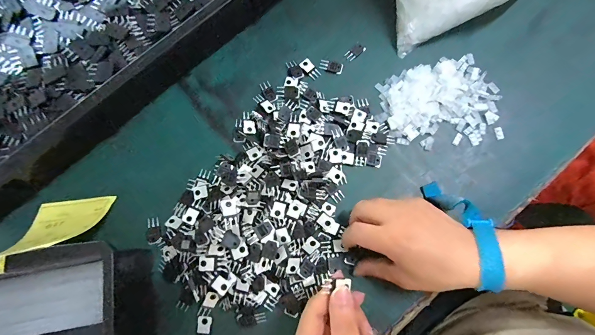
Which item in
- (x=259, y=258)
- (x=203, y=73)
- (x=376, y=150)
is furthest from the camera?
(x=203, y=73)

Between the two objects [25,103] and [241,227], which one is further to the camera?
[25,103]

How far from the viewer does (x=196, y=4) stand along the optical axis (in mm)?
416

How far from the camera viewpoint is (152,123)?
39.4cm

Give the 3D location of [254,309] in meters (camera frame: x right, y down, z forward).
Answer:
(-0.047, 0.156, 0.317)

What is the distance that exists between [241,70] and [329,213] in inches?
9.03

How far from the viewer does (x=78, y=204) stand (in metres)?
0.369

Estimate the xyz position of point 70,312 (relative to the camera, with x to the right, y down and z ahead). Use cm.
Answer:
(-24.6, 15.7, 31.8)

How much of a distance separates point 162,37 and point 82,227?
0.263 m

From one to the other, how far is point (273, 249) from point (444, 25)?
0.356 m

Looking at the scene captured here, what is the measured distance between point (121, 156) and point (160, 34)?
0.177 meters

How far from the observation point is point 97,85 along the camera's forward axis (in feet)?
1.258

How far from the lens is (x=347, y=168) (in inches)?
14.07

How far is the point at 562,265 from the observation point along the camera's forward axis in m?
0.269

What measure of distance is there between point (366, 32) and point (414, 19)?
63mm

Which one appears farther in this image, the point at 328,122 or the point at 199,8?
the point at 199,8

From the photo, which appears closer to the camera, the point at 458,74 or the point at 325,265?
the point at 325,265

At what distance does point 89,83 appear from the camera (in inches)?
15.20

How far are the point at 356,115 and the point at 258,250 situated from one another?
0.202m

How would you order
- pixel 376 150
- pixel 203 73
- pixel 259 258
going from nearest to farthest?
pixel 259 258, pixel 376 150, pixel 203 73

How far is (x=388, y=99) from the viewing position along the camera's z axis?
0.371m

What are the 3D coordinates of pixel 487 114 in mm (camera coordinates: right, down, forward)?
(249, -69, 369)

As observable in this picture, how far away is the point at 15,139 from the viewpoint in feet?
1.255
